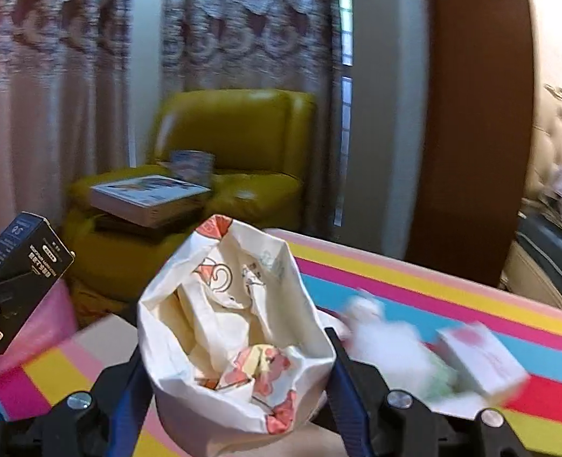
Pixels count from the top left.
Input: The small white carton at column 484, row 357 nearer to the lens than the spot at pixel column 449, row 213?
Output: Yes
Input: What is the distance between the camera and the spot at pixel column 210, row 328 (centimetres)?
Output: 9.4
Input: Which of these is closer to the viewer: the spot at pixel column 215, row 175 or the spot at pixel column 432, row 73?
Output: spot at pixel column 432, row 73
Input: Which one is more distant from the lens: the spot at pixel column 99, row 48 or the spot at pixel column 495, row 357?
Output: spot at pixel column 99, row 48
